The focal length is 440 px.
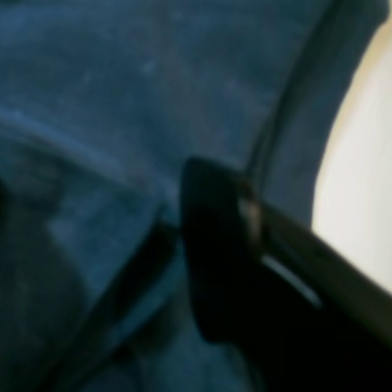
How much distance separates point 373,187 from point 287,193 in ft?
0.096

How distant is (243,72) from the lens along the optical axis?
14.8cm

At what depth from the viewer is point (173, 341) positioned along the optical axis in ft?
0.383

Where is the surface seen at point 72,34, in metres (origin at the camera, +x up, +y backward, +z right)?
(0.050, -0.133, -0.039)

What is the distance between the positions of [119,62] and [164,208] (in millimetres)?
50

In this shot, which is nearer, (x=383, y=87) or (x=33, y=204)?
(x=33, y=204)

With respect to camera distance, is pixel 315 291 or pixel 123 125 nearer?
pixel 315 291

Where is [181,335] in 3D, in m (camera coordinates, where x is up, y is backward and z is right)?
(-0.038, -0.118, -0.004)

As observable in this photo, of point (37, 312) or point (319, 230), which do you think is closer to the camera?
point (37, 312)

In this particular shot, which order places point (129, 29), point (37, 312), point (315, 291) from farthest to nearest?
point (129, 29)
point (37, 312)
point (315, 291)

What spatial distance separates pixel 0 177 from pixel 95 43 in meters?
0.054

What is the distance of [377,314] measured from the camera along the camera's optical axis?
0.069 metres

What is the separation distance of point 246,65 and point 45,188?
3.00 inches

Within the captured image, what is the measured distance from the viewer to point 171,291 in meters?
0.118

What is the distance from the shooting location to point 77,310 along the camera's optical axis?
10.6 centimetres

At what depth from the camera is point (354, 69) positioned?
0.164 meters

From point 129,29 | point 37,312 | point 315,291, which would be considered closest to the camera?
point 315,291

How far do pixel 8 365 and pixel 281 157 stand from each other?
104 mm

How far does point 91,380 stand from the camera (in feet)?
0.356

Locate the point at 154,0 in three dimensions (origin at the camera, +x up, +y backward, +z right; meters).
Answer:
(0.062, -0.145, -0.014)

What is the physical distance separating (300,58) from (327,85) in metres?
0.013

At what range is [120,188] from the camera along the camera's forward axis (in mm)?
115

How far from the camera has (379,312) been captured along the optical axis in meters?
0.069
